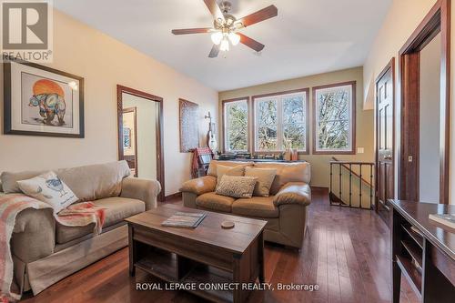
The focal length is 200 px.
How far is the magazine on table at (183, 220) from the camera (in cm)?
158.4
